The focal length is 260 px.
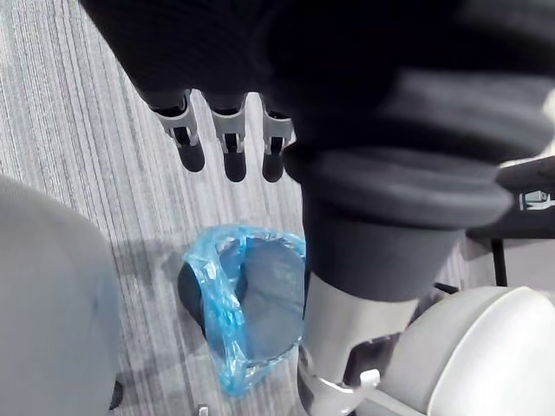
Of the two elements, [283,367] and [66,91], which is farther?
[283,367]

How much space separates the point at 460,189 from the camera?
5.5 cm

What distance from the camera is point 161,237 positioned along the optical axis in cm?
56.6

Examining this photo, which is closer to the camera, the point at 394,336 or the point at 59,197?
the point at 394,336

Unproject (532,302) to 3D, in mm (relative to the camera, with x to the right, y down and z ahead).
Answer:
(704, 239, 732)

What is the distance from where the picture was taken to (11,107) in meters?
0.445

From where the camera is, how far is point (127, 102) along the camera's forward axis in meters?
0.539

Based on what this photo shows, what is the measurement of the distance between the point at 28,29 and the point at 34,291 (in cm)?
55.3

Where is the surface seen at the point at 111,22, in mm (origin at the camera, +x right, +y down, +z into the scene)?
(-39, -45, 59)

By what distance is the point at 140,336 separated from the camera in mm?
540

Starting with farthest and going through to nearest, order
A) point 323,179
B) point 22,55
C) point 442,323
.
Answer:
point 442,323 → point 22,55 → point 323,179

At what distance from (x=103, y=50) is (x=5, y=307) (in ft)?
1.837

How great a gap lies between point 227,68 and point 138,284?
0.579 metres

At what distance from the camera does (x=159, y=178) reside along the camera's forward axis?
567 millimetres

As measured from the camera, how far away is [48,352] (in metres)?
0.188

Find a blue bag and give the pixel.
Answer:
(212, 289)

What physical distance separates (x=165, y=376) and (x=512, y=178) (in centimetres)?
144.2

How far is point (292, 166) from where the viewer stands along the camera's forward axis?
2.76 inches
